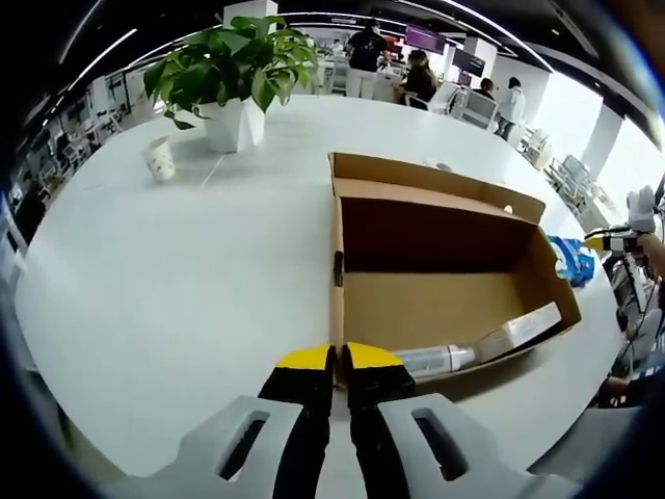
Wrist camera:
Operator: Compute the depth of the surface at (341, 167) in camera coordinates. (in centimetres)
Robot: 32.9 cm
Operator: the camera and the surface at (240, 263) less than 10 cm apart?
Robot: Nope
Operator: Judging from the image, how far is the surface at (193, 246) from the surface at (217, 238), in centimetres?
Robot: 3.8 cm
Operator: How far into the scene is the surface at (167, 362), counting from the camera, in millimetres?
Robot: 155 mm
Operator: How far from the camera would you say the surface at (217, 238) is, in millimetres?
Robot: 264 mm
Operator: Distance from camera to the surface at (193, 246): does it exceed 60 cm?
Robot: Nope
